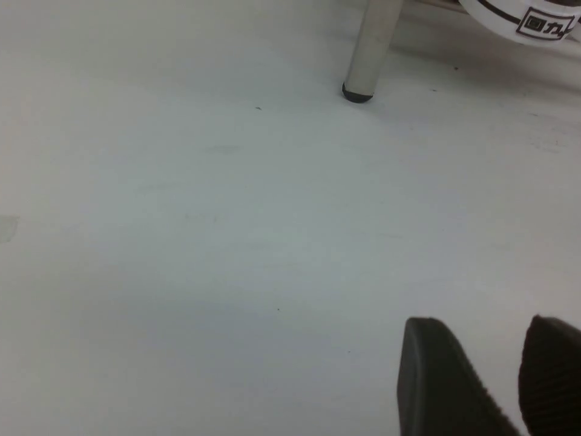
1. What's the camera depth reading for the point at <325, 50>? Tell me briefly.
Its depth is about 46.7 cm.
2. What's the camera depth reading for the point at <269, 273>? Tell me briefly.
Its depth is about 27.9 cm.
3. What's the camera depth reading for the point at <374, 292>? Tell me briefly.
Its depth is about 28.4 cm.
